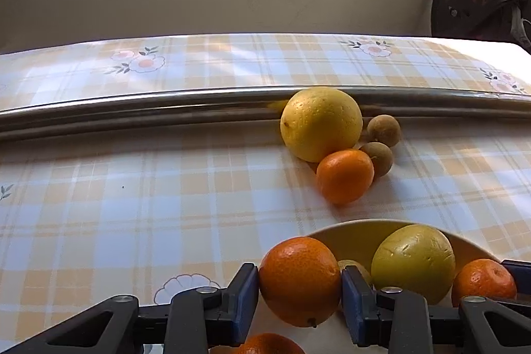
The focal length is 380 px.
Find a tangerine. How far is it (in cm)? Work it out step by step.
Position in the image: (300, 276)
Endpoints: (299, 237), (299, 326)
Span in pixels = 326 - 237 = 89 px
Real span: about 3.5 cm
Distance = focal length * real span / span in pixels = 380 * 3.5 / 89 = 14.9 cm
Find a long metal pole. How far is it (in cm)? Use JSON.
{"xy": [251, 103], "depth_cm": 29.9}
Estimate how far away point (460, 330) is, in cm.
9.0
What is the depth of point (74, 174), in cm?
25.4
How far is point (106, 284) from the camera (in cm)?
20.1
